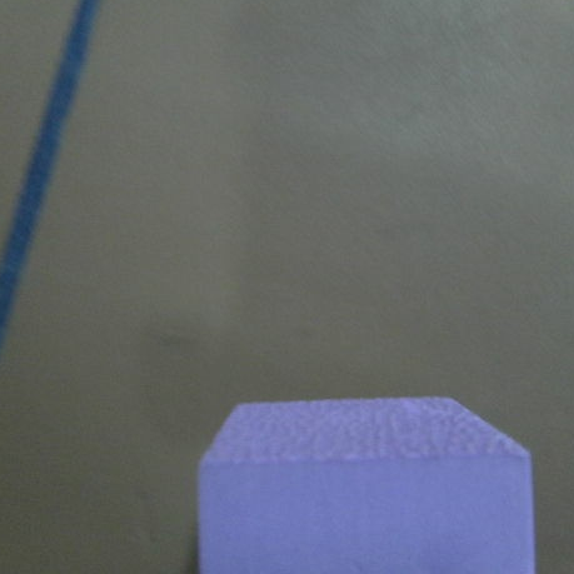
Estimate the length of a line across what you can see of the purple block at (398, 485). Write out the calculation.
True size ≈ 5.8 cm
Edges: (200, 485), (530, 485)
Size in the image = 530 - 200 = 330 px
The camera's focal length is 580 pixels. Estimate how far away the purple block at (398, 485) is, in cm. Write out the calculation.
Depth = focal length * true size / size in the image = 580 * 5.8 / 330 = 10.2 cm
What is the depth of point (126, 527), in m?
0.21
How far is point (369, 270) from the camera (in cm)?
21.6
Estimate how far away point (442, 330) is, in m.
0.21
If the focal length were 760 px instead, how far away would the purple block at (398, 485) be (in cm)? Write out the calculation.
Depth = focal length * true size / size in the image = 760 * 5.8 / 330 = 13.4 cm
